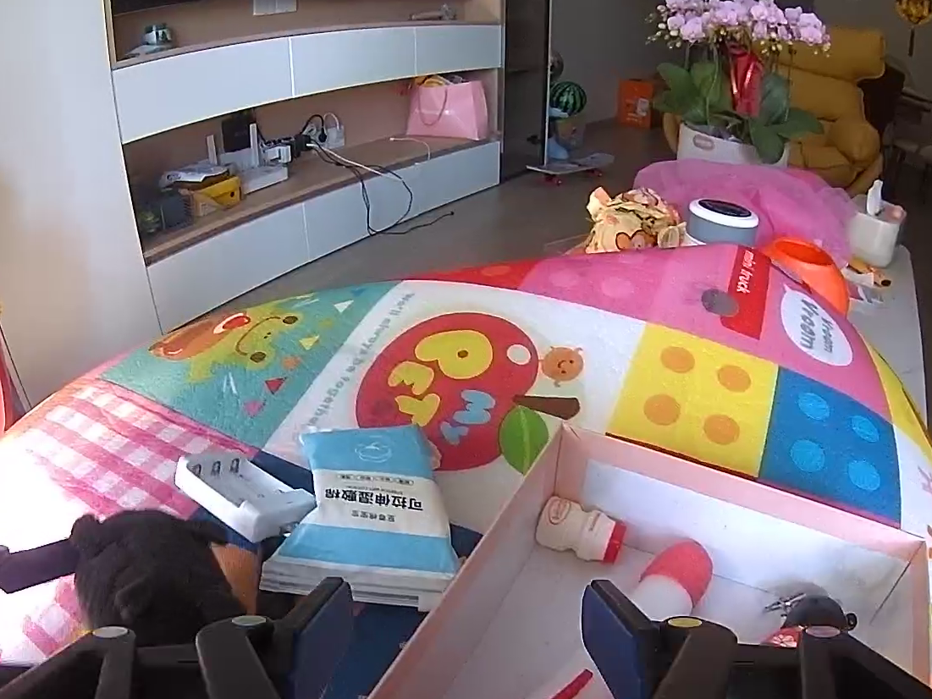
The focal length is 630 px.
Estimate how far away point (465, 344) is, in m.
0.435
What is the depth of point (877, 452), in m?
0.353
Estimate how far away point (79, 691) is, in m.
0.067
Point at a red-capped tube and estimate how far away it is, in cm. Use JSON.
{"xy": [672, 575], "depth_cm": 28.1}
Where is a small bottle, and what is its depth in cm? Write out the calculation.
Location: (579, 532)
Edges: (540, 517), (620, 545)
Span in pixels = √((620 - 540)² + (545 - 517)²) = 85 px
Physical span ≈ 4.4 cm
Depth = focal length · physical span / span in pixels = 630 · 4.4 / 85 = 32.6 cm
